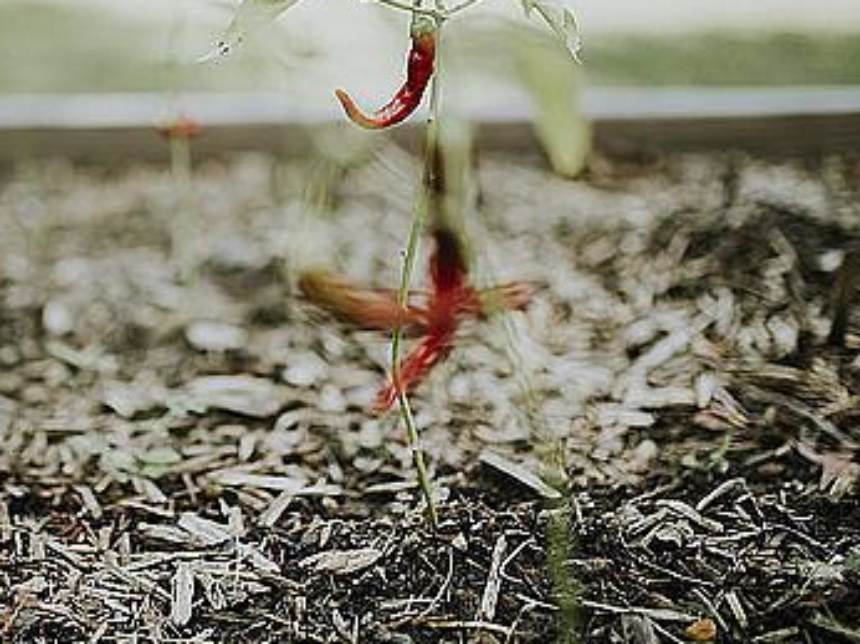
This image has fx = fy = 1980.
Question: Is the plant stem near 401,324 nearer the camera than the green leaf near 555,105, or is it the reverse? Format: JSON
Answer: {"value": "plant stem"}

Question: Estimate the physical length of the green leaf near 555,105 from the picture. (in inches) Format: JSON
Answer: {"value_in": 2.1}

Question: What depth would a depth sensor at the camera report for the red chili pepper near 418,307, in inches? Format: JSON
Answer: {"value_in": 26.3}

